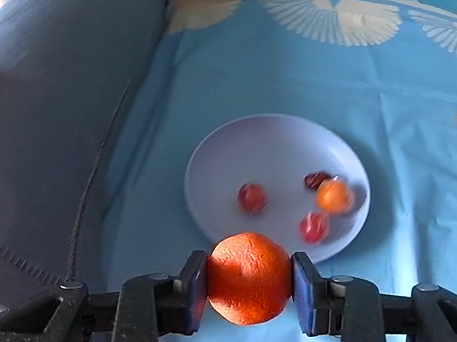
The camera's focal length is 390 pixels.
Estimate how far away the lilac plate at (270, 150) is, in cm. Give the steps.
Real size ≈ 19.6 cm
Edge pixels: (187, 167), (369, 201)
Apparent size = √((369 - 187)² + (201 - 167)²) = 185 px
Distance = focal length · real size / apparent size = 390 · 19.6 / 185 = 41.3 cm
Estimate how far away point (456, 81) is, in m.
0.573
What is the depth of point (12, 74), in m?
0.302
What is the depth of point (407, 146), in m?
0.483
